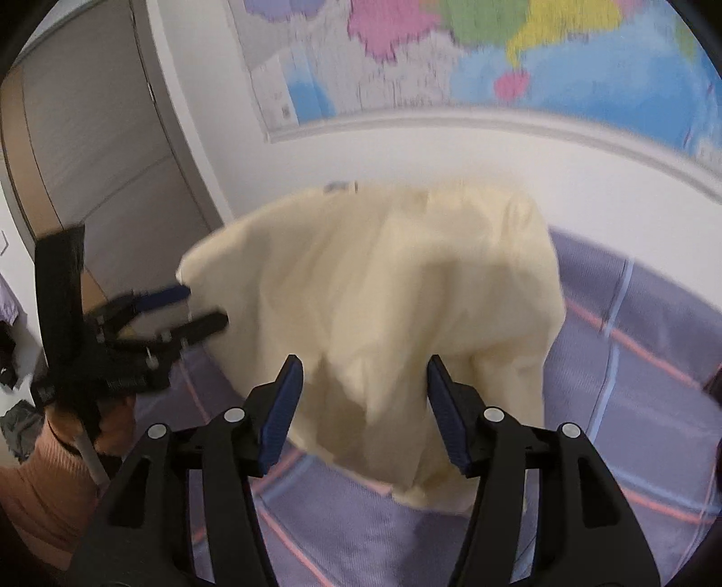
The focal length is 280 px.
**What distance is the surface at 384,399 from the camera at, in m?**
Its depth is about 0.106 meters.

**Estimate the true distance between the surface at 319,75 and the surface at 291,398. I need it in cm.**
Best guess: 36.8 centimeters.

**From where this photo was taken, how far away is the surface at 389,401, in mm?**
The camera is 106 millimeters from the surface at 389,401.

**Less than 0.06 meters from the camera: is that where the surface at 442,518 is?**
No.

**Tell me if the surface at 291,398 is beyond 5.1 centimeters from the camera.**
Yes.

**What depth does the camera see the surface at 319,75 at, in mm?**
I'd say 277 millimeters.

